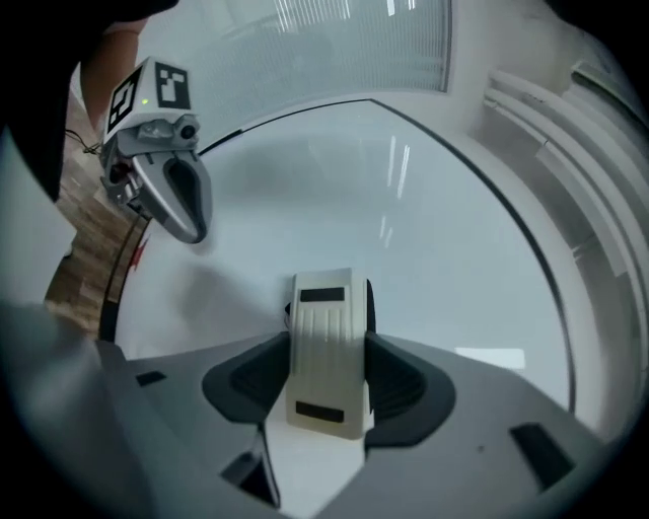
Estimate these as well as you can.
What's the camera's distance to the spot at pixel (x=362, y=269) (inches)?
5.6in
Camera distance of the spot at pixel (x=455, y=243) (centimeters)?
13.2cm
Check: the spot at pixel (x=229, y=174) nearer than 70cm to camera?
yes
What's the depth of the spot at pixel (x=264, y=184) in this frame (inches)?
9.7in
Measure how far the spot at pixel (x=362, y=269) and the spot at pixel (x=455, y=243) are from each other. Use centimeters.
10.5cm
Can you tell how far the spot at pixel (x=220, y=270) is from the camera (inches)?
7.0in
